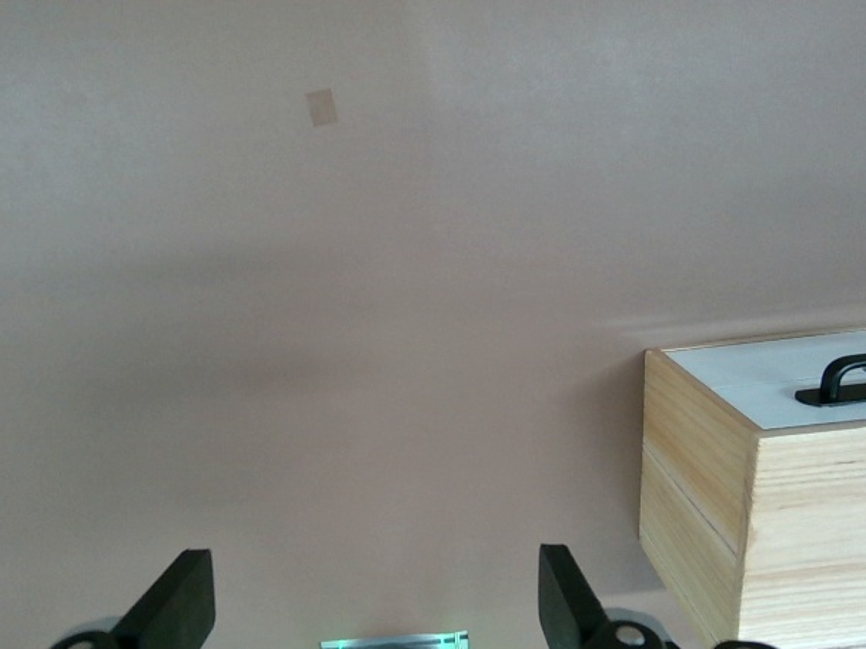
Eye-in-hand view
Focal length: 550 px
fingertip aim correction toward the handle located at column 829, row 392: Right by 34.1 cm; up by 0.3 cm.
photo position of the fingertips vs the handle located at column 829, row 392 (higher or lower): Lower.
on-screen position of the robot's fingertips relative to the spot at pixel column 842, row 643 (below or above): Above.
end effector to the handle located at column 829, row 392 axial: 27.4 cm.
